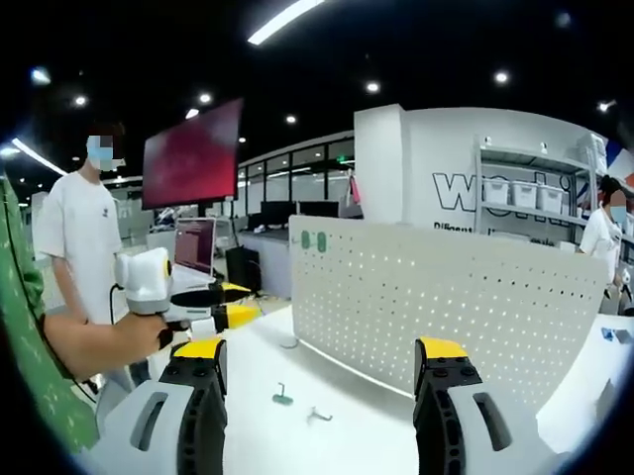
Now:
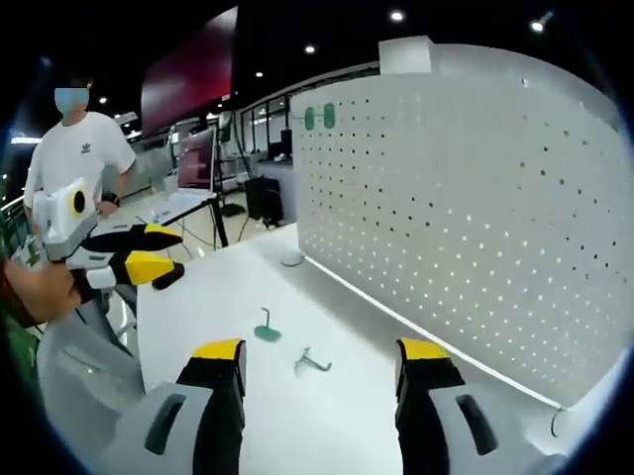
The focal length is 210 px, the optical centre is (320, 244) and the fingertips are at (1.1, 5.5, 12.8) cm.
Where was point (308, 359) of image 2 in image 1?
[315, 414]
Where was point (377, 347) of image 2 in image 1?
[372, 406]
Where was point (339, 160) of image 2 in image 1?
[328, 277]
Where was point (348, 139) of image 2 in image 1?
[336, 263]
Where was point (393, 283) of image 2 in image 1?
[374, 361]
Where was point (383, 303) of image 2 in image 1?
[371, 376]
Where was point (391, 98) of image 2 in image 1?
[370, 239]
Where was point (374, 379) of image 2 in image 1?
[367, 425]
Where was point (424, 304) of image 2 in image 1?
[403, 375]
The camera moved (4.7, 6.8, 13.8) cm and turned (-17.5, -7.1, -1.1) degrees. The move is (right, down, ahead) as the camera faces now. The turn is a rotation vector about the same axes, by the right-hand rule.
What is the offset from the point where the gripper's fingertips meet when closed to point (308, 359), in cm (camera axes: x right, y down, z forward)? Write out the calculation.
In image 1: (315, 414)
Lens distortion: too large to triangulate
Depth: about 26.6 cm
Right of the camera: about -1.7 cm
Down from the camera: about 16.4 cm
From the fingertips = (right, down, depth) - fingertips = (-1.7, 16.4, 26.6) - (1.1, 5.5, 12.8) = (-2.8, 10.9, 13.8) cm
If I closed now, would that point be between the fingertips? no
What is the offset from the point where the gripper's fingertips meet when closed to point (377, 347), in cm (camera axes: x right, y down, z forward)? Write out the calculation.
In image 1: (372, 406)
Lens distortion: too large to triangulate
Depth: about 28.0 cm
Right of the camera: about 8.6 cm
Down from the camera: about 15.5 cm
From the fingertips = (right, down, depth) - fingertips = (8.6, 15.5, 28.0) - (1.1, 5.5, 12.8) = (7.5, 10.0, 15.2) cm
If I closed now, would that point be between the fingertips? no
